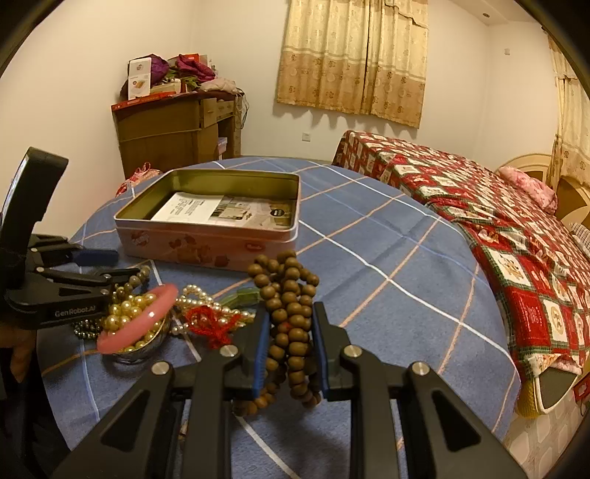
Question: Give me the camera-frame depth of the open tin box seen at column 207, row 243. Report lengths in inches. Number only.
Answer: 7.6

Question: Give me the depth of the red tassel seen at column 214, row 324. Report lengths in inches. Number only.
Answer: 5.0

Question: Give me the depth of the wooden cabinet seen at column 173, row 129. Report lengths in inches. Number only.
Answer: 39.0

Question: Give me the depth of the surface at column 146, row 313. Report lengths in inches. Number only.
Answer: 4.4

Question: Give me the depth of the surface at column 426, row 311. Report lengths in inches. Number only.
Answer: 6.9

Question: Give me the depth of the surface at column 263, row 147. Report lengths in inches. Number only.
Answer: 86.2

